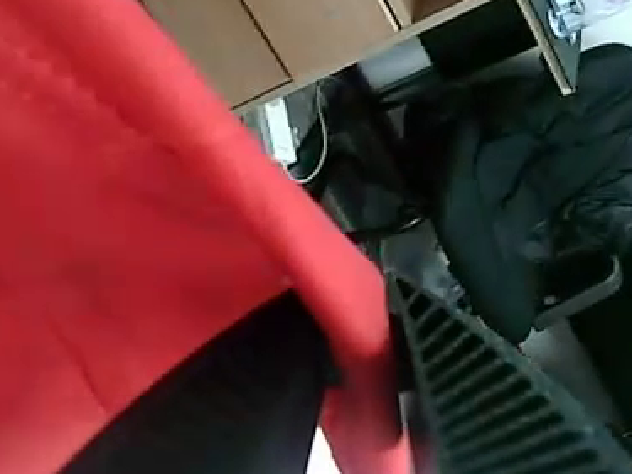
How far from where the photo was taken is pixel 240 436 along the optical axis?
98 millimetres

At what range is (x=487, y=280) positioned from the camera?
5.307 feet

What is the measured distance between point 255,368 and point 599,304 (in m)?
1.833

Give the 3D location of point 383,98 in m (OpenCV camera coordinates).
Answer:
(0.166, -0.342, 1.869)

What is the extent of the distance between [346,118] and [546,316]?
0.674 metres

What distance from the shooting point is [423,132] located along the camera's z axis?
5.909 feet

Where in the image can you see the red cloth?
(59, 164)

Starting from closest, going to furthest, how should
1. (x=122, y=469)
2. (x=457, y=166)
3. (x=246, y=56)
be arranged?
(x=122, y=469), (x=246, y=56), (x=457, y=166)

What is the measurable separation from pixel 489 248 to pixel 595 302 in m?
0.358

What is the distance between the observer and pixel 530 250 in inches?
70.76

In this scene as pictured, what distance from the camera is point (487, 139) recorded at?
5.710 ft

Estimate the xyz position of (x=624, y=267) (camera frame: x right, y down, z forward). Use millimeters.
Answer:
(735, 74, 1785)

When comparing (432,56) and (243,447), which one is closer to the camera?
(243,447)

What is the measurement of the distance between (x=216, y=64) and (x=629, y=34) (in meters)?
1.346

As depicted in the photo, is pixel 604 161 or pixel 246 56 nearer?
pixel 246 56

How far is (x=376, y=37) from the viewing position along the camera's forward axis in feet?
4.092

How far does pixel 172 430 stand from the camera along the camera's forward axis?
0.098m

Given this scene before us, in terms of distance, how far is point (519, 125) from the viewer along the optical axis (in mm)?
1742
